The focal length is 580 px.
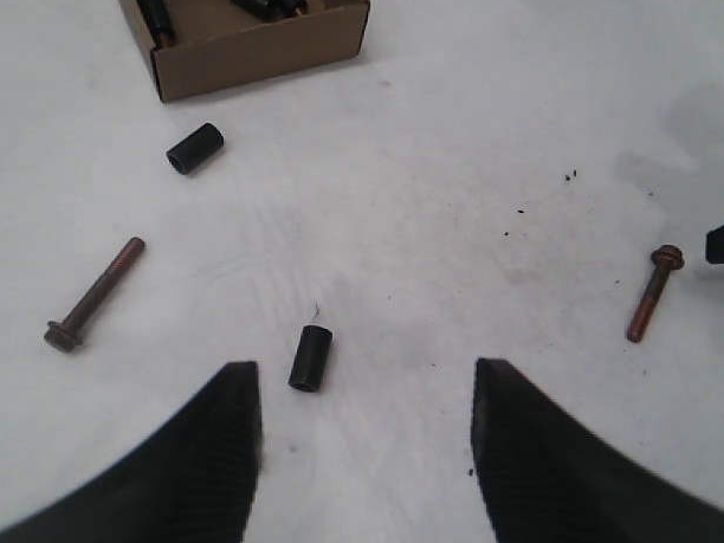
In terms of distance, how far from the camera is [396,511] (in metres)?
0.311

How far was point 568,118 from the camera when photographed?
0.442m

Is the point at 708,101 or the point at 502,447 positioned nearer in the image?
the point at 502,447

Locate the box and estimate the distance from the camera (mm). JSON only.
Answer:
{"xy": [257, 39], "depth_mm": 369}

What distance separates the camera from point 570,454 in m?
0.082

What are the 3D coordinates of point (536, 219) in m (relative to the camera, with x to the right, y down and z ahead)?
(0.119, -0.036, 0.400)

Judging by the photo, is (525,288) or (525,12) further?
(525,12)

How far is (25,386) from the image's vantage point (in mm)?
304

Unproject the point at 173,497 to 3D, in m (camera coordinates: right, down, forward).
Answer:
(-0.023, 0.027, 0.072)

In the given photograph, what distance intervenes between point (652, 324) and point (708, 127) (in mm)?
190

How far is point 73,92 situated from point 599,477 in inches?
15.62

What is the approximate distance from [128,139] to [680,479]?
0.390 m

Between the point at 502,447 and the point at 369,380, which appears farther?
the point at 369,380

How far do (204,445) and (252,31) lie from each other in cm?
33.0

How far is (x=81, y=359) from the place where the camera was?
314 mm

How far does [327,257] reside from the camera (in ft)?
1.186

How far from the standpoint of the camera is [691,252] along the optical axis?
412 mm

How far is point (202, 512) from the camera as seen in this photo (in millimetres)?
84
